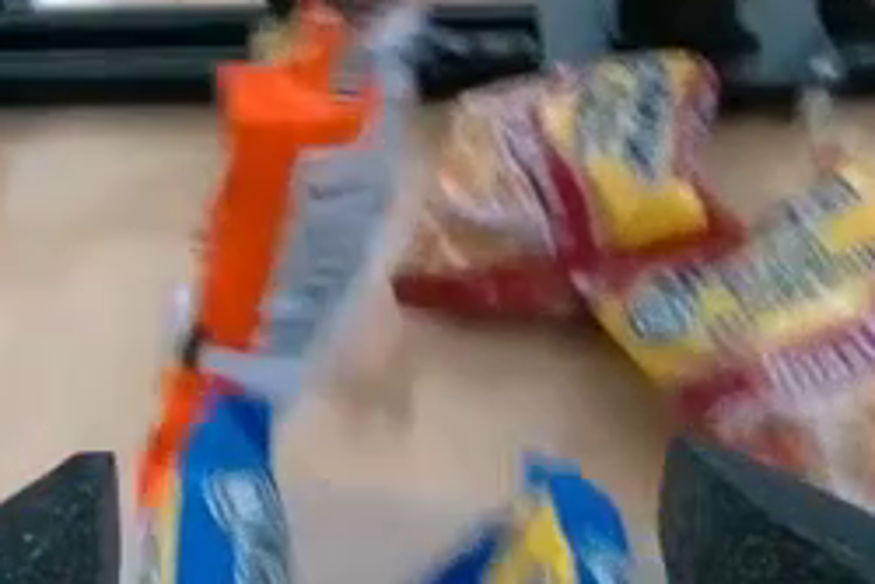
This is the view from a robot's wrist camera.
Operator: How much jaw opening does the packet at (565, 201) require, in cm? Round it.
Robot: Something like 10 centimetres.
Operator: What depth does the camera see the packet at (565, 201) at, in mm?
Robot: The depth is 399 millimetres.
